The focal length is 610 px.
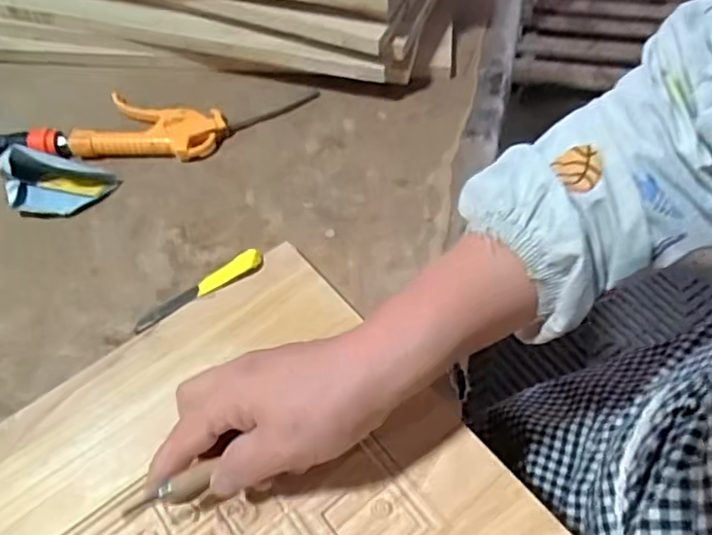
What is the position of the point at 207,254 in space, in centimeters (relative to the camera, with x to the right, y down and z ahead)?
(-11.7, -1.1, 48.2)

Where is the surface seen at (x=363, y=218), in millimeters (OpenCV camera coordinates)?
(6, -40, 497)

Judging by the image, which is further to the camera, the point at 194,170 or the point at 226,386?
the point at 194,170

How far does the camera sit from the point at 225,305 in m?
0.437

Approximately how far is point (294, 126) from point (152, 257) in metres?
0.177

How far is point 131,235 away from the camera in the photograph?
49.8cm

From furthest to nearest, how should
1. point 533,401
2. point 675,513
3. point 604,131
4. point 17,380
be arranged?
point 533,401
point 17,380
point 604,131
point 675,513

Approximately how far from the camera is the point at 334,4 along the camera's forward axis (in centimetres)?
51.4

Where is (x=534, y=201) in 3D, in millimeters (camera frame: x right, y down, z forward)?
(89, -33, 301)

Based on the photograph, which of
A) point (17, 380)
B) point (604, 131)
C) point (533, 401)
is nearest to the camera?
point (604, 131)

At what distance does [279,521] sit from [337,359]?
12.0cm

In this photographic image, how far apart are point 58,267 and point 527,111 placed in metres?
1.310

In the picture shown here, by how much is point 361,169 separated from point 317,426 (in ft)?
0.936

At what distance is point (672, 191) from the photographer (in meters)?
0.300

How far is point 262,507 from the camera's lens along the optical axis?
1.172 feet

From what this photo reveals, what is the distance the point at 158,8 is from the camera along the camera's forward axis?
1.963 feet

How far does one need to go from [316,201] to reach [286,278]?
8.8cm

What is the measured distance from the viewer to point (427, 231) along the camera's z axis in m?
0.485

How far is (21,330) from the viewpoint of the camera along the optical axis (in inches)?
17.92

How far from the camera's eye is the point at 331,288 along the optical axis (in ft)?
1.473

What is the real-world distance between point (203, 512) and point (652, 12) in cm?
180.7

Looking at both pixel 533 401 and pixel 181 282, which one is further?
pixel 533 401

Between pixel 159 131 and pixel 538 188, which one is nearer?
pixel 538 188
